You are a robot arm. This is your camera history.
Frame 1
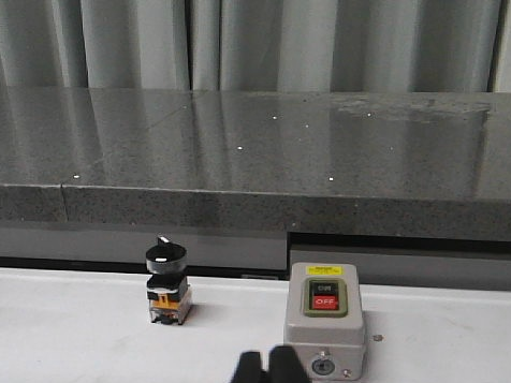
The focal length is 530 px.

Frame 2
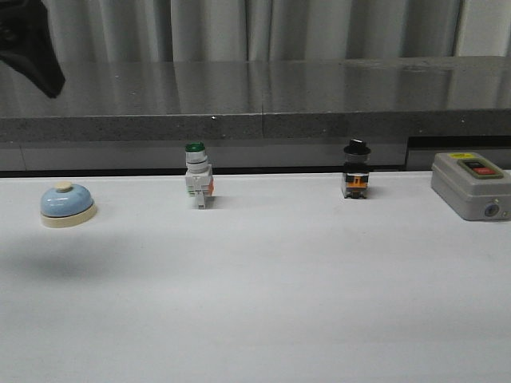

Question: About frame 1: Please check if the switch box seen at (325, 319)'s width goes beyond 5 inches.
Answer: nope

